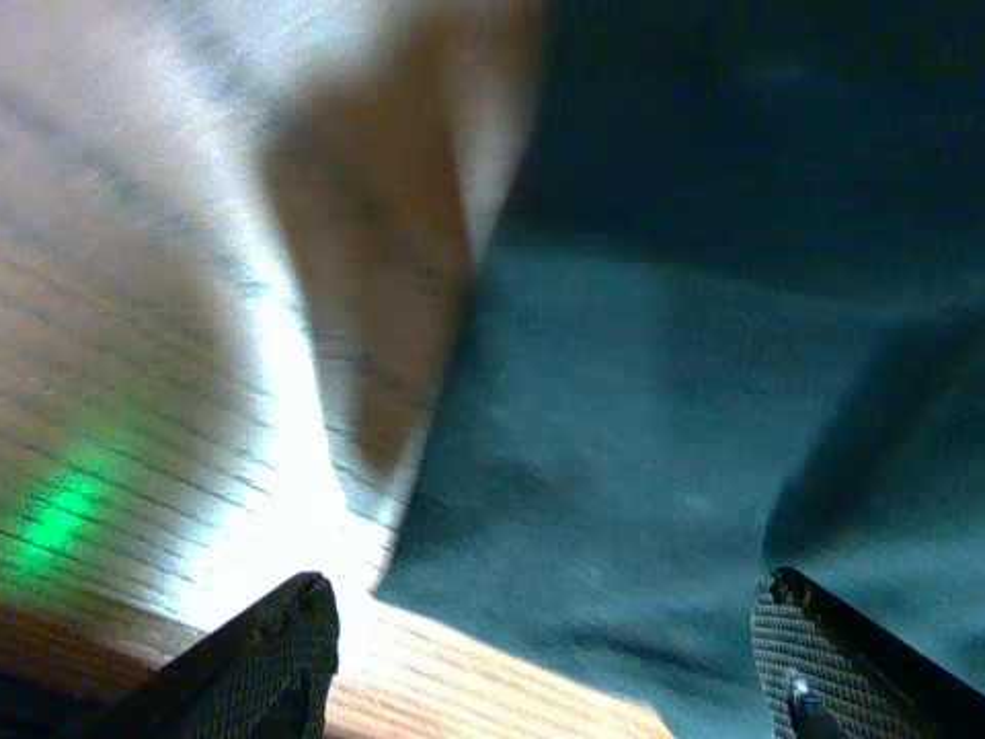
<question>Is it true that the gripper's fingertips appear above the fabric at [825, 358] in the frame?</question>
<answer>No</answer>
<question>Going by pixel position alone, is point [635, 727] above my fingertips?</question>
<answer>No</answer>
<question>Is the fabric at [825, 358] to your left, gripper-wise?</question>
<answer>No</answer>
